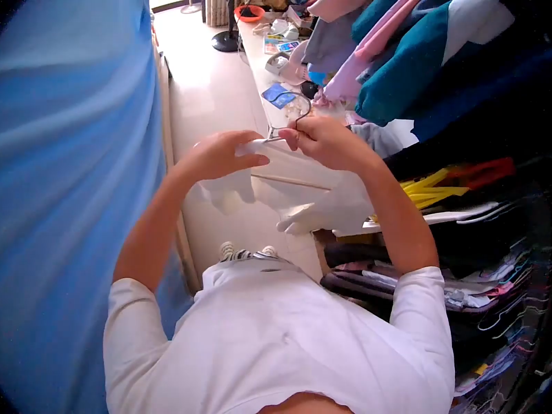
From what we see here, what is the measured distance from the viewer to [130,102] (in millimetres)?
532

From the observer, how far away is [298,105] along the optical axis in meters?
1.07

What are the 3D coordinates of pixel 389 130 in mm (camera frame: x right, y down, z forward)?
(574, -386, 916)

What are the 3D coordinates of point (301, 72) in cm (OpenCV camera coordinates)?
(15.0, -78.9, 106.3)

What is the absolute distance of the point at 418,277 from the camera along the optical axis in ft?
0.79

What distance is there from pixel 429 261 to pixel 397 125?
92.6 cm

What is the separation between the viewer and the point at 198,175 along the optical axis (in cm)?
28.0

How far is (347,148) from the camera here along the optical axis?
232 mm

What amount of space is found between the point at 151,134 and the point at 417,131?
847 millimetres

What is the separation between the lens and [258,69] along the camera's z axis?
1098 mm

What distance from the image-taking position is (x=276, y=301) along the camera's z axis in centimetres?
27.0

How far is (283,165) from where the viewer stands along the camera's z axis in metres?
0.37

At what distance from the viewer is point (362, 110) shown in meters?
0.44

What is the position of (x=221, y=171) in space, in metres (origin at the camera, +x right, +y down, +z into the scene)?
(-0.078, -0.051, 0.294)
